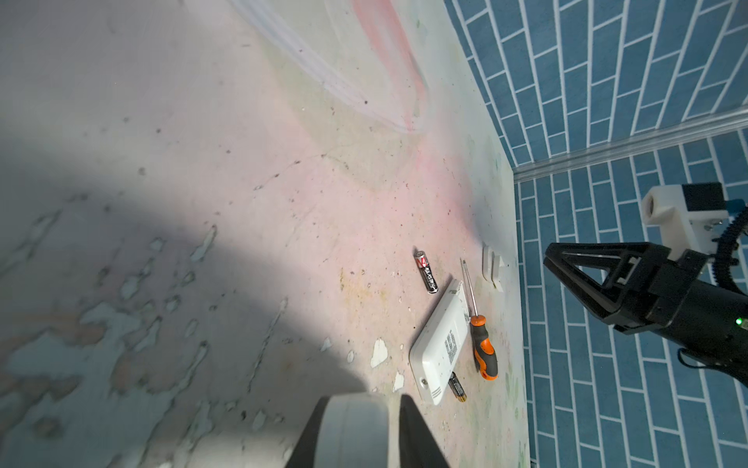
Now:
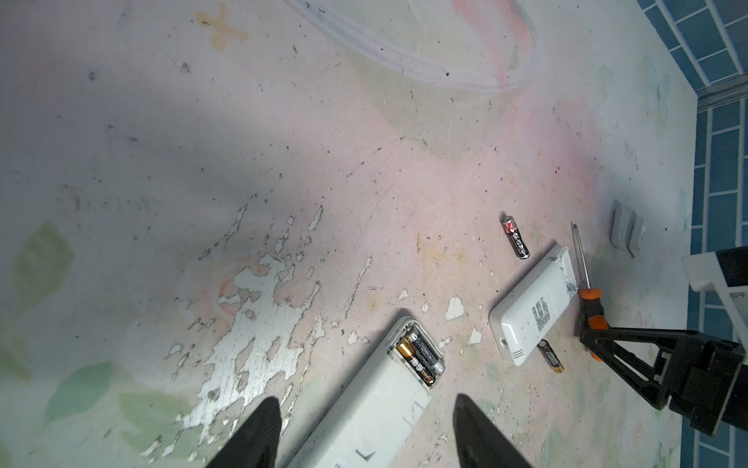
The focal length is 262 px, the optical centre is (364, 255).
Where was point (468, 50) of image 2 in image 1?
[383, 87]
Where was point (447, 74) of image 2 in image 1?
[365, 102]
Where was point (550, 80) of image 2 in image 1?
[440, 135]
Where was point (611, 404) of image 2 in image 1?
[493, 418]
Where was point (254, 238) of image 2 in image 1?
[73, 275]
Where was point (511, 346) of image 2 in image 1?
[431, 385]
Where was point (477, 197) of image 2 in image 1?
[395, 230]
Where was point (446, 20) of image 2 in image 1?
[363, 51]
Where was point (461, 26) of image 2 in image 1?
[377, 63]
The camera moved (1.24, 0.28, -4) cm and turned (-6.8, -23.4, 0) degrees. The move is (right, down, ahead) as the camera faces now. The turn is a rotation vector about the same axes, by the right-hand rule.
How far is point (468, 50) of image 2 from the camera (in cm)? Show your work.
Same point in image 1: (383, 87)
Lens distortion: small, but non-square pixels can throw off triangulation
Depth ~ 22.9 cm
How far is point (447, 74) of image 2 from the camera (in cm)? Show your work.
Same point in image 1: (365, 102)
Lens distortion: small, but non-square pixels can throw off triangulation
Depth ~ 21.7 cm
